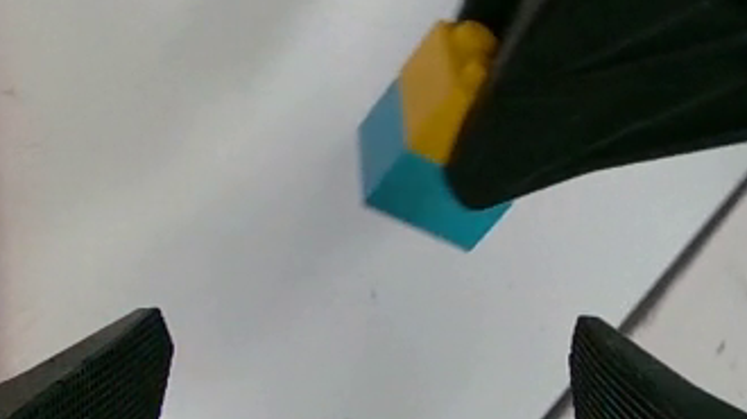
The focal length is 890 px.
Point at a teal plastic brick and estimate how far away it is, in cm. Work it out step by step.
Pixel: (406, 184)
Opposite edges: (363, 125), (474, 244)
Apparent span = √((474 − 363)² + (244 − 125)²) = 163 px
Actual span ≈ 4.0 cm
Distance = focal length × actual span ÷ apparent span = 890 × 4.0 ÷ 163 = 21.8 cm
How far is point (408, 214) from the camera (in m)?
0.206
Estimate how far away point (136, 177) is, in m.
0.375
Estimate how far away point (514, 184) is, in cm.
19.4
